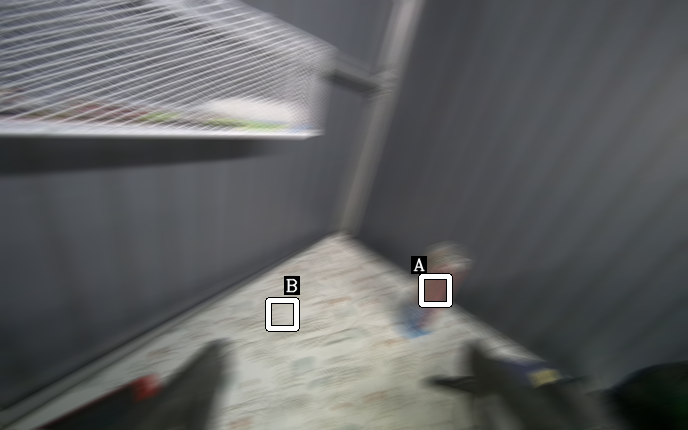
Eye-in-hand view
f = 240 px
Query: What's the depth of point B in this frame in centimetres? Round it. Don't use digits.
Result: Fifty centimetres
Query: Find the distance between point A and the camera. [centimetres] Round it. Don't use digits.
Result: Forty-nine centimetres
